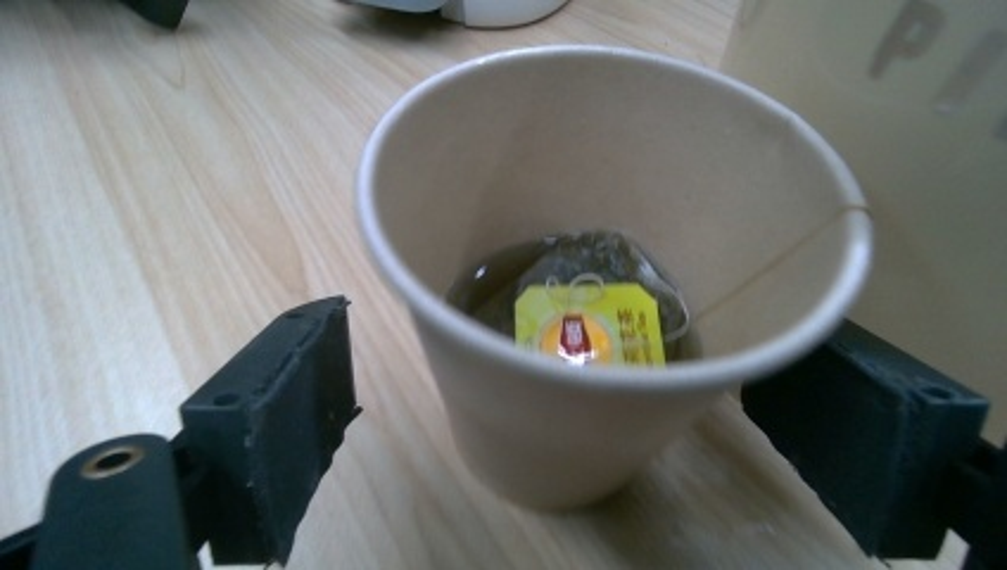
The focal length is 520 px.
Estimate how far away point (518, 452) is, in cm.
9.1
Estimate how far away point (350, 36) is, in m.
0.270
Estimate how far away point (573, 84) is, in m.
0.103
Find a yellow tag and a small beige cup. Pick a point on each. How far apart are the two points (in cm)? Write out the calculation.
Yellow tag: at (613, 317), depth ≈ 11.4 cm
Small beige cup: at (547, 141), depth ≈ 11.2 cm
Difference in the image plane ≈ 4.1 cm
Depth difference = 11.4 − 11.2 = 0.2 cm
Distance = √(difference in the image plane² + depth difference²) = √(4.1² + 0.2²) = 4.1 cm
